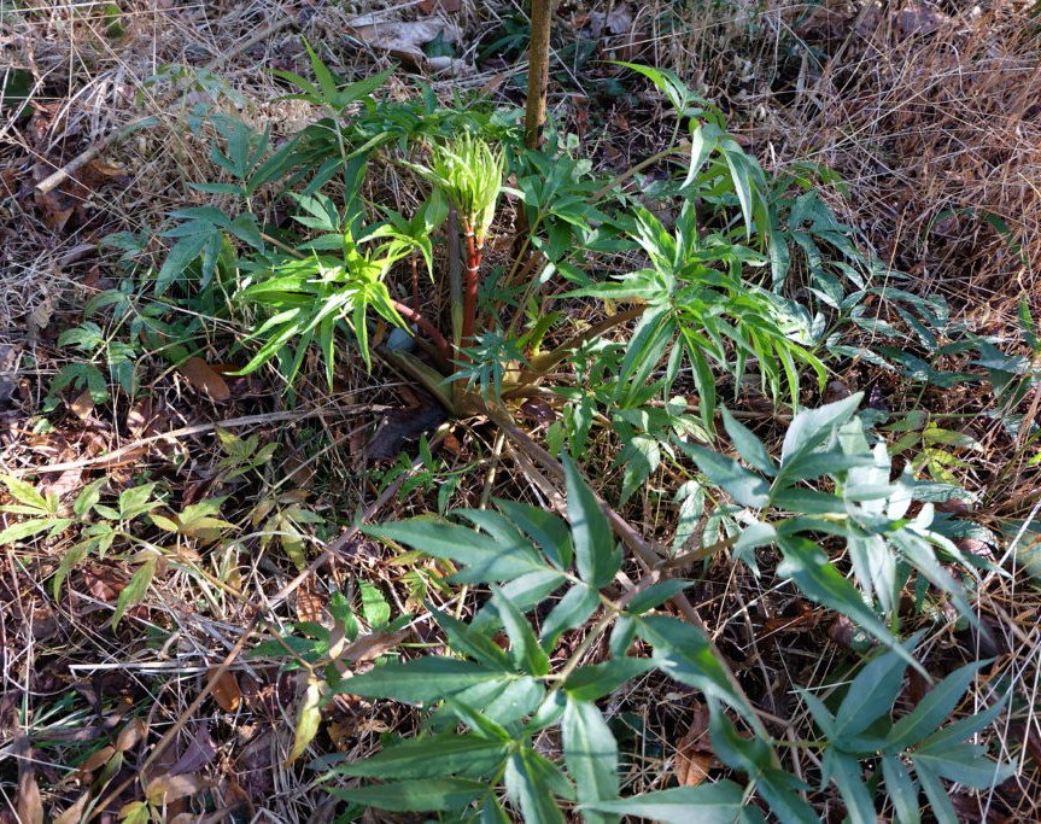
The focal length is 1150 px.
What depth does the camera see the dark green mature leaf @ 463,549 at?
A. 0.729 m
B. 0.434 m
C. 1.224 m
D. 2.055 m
A
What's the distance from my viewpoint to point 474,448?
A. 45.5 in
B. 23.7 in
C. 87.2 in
A
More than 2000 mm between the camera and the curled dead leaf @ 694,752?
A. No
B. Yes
A
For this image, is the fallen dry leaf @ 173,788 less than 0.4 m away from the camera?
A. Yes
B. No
B
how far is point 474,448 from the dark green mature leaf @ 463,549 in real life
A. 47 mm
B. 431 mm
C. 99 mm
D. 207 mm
B
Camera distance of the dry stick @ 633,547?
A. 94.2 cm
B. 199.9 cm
A
